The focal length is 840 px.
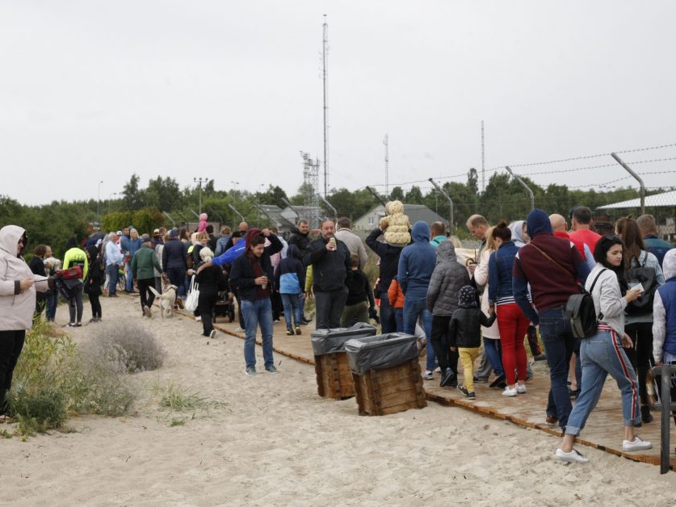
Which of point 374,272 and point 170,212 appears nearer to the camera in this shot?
point 374,272

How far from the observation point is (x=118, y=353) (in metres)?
12.0

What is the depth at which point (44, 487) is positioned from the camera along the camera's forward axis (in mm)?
6278

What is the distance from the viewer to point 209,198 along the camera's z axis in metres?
75.7

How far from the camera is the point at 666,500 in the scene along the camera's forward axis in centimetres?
531

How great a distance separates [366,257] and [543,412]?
15.8ft

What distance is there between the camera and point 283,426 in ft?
27.5

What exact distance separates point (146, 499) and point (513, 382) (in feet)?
13.2

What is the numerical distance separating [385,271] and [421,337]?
3.03ft

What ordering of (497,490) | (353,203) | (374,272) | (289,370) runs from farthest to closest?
(353,203) > (374,272) > (289,370) > (497,490)

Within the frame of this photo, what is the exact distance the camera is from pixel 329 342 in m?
9.45

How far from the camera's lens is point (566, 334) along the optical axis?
6.79 meters

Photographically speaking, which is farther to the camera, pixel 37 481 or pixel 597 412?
pixel 597 412

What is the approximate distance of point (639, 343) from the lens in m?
7.07

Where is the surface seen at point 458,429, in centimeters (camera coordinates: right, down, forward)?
(108, 159, 756)

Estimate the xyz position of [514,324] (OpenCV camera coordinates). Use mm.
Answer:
(1734, 693, 8251)

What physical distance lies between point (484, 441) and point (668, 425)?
6.30 feet

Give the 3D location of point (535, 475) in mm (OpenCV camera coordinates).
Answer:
(1441, 1620, 6129)

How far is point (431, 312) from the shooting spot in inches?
357

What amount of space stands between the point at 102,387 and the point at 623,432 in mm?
5353

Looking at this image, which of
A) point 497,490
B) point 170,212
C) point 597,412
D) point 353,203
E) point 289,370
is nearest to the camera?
point 497,490

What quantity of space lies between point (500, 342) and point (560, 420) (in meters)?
2.14

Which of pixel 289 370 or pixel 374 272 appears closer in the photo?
pixel 289 370
